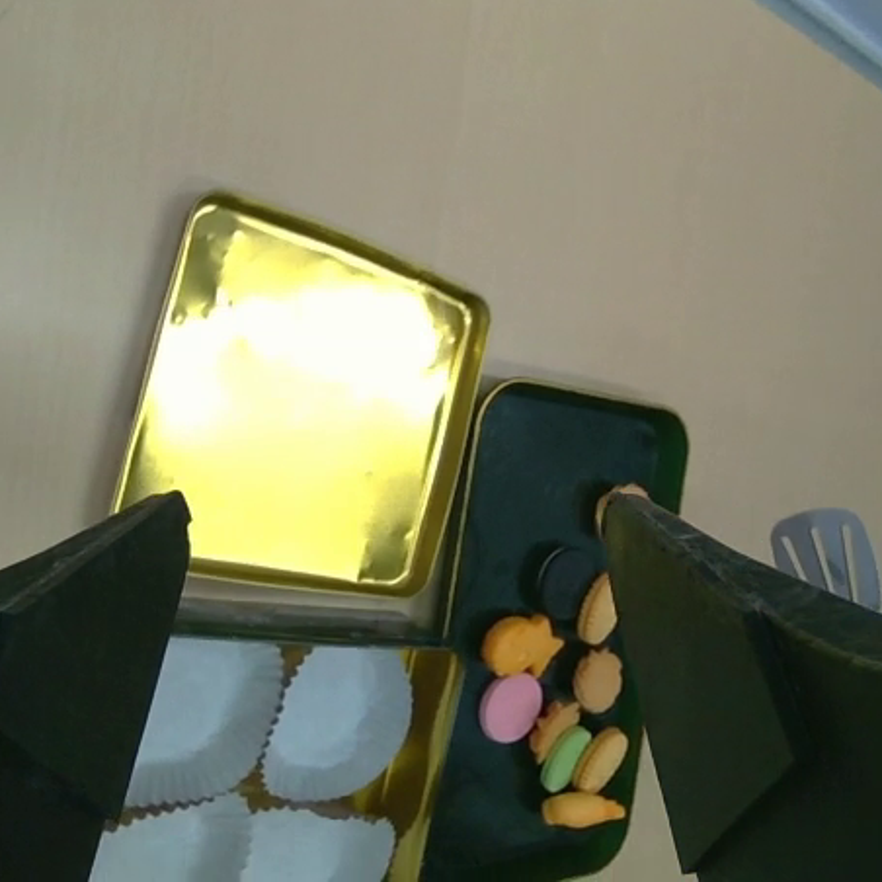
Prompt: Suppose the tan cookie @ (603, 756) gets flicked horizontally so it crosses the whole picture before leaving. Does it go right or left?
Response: left

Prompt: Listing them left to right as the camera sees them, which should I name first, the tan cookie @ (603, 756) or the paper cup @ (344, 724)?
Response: the paper cup

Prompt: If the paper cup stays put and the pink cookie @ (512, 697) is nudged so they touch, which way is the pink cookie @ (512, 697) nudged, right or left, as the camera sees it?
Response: left

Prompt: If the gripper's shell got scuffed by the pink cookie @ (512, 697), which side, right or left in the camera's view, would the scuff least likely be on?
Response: left

